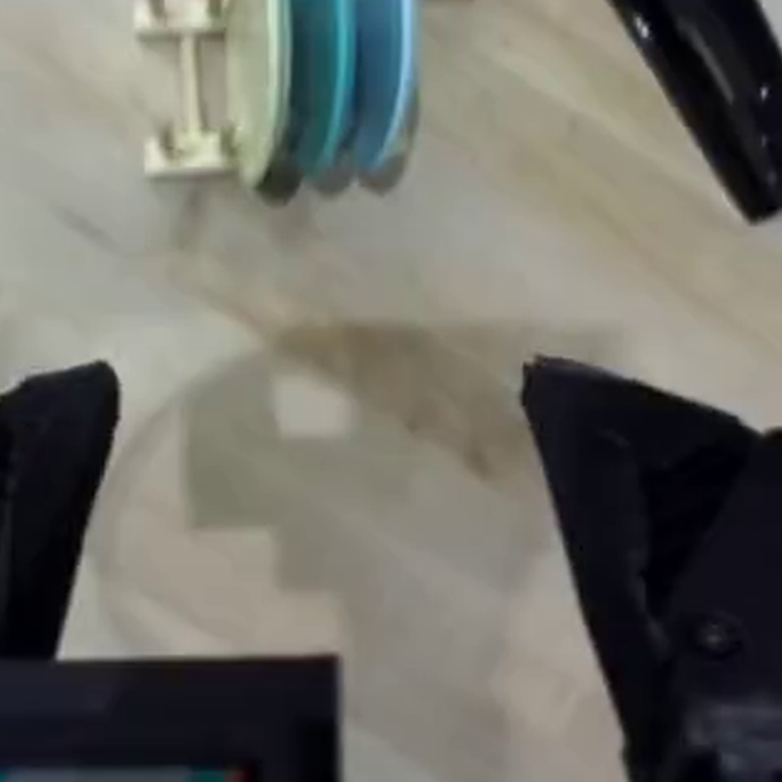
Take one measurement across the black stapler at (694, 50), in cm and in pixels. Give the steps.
Real size ≈ 5.7 cm
Edges: (657, 74), (761, 10)
Apparent size = √((761 − 657)² + (74 − 10)²) = 122 px
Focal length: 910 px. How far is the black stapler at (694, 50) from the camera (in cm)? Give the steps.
Depth = focal length × real size / apparent size = 910 × 5.7 / 122 = 42.5 cm
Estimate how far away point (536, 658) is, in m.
0.45
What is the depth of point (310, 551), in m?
0.44
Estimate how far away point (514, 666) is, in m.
0.45
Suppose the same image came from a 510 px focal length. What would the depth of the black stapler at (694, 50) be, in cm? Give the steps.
Depth = focal length × real size / apparent size = 510 × 5.7 / 122 = 23.8 cm
